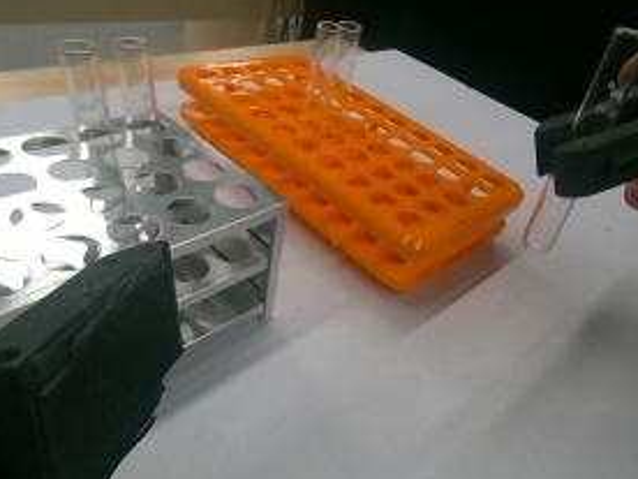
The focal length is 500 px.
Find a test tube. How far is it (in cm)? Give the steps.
Location: (79, 54)
Opposite edges: (75, 40), (98, 134)
Apparent span = √((98 − 75)² + (134 − 40)²) = 97 px
True span ≈ 4.0 cm
Depth = focal length × true span ÷ apparent span = 500 × 4.0 ÷ 97 = 20.6 cm
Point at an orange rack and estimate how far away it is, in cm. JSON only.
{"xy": [401, 197], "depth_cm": 29.6}
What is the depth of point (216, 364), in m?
0.238
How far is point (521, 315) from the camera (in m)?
0.314
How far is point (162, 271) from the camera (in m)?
0.083
